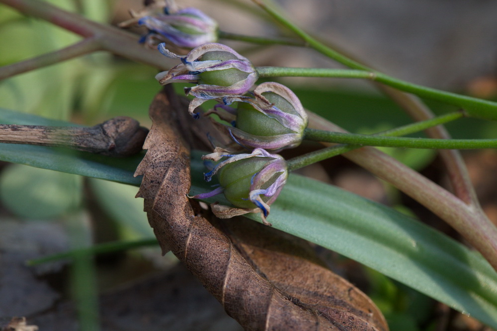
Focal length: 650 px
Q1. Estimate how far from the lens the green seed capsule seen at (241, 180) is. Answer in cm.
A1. about 7 cm

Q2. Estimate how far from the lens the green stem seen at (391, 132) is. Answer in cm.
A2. about 8 cm

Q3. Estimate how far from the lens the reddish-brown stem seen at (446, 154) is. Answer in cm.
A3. about 10 cm

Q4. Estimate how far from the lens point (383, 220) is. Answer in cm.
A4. about 8 cm

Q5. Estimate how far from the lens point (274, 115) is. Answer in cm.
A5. about 7 cm

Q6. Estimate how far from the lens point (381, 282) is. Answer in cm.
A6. about 11 cm

